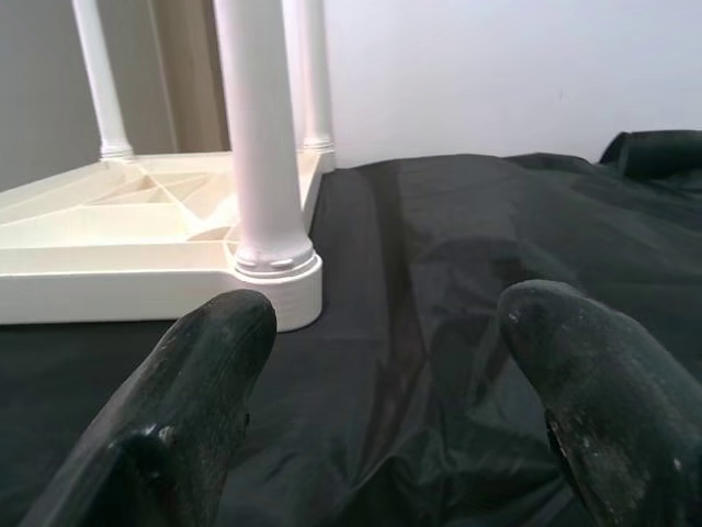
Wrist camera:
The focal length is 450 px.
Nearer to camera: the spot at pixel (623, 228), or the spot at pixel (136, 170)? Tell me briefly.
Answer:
The spot at pixel (623, 228) is nearer.
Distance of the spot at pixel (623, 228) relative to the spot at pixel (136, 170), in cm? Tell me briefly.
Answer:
It comes to 61.2 centimeters.
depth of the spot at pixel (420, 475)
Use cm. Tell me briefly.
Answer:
Estimated at 16.3 centimeters.
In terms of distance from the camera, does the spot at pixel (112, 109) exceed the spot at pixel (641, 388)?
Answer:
yes
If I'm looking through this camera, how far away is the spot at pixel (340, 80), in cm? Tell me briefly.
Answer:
Estimated at 67.4 centimeters.
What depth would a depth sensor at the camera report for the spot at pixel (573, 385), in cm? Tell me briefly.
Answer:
7.4 centimeters or so.
